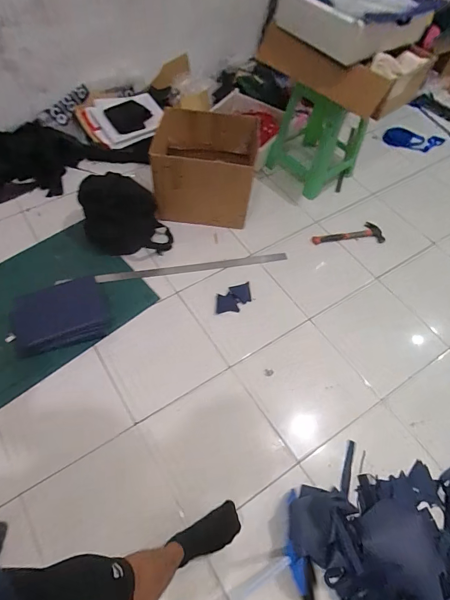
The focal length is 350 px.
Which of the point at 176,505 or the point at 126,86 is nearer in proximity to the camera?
the point at 176,505

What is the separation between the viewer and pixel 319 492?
107.5cm

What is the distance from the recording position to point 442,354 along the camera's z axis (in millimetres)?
1397

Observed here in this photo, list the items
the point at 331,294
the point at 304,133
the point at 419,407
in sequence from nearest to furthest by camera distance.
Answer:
the point at 419,407
the point at 331,294
the point at 304,133

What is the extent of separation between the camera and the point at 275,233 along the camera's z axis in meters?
1.688

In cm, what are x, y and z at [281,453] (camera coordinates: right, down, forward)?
(19.1, 52.5, 116.2)

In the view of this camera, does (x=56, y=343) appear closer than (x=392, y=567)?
No

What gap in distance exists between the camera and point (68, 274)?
142.9cm

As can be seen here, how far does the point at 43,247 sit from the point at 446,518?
1839 mm

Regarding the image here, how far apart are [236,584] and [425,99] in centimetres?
264.0

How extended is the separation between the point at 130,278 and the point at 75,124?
3.293ft

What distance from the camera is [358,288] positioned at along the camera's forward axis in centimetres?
153.4

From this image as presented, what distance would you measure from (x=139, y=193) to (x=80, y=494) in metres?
1.160

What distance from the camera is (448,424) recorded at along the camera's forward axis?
1.244 metres

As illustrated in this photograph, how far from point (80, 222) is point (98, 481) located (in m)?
1.114

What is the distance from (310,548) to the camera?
3.218 feet

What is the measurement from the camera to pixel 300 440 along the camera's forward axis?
119.0 centimetres

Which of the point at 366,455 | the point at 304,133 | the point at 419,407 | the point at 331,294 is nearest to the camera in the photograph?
the point at 366,455

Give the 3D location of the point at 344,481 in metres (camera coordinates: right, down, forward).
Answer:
(0.380, 0.582, 1.101)

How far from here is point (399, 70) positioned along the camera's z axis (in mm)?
1298

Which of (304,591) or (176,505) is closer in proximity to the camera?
(304,591)

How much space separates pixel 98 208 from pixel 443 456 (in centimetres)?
164.1

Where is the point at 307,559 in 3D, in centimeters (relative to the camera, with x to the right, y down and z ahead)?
(23.6, 74.8, 97.1)
